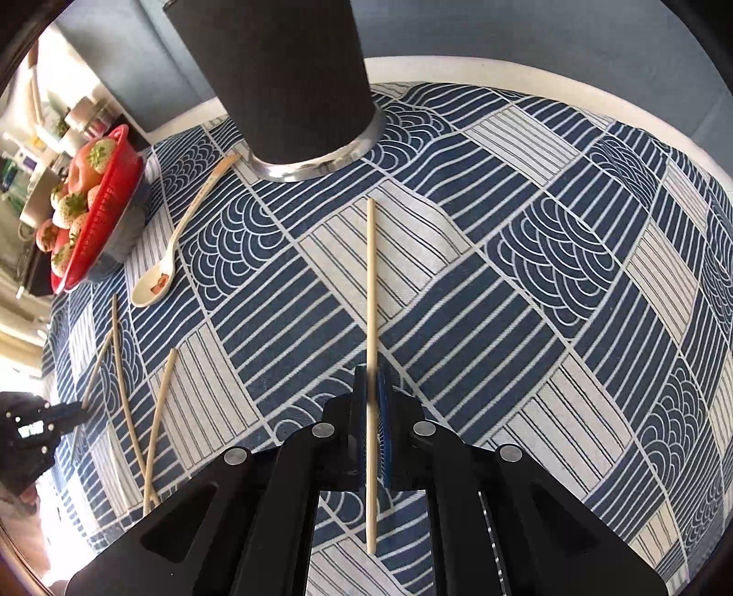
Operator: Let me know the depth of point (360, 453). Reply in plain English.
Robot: The distance between the lens and point (360, 453) is 75 millimetres.
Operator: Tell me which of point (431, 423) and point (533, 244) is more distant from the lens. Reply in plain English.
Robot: From the camera's viewpoint, the farther of point (431, 423) and point (533, 244) is point (533, 244).
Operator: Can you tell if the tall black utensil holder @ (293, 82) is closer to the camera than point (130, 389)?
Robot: yes
